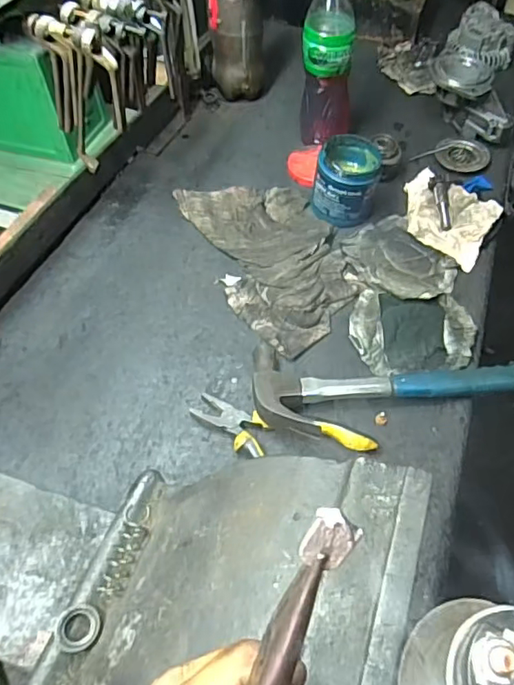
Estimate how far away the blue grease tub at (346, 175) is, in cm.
80.1
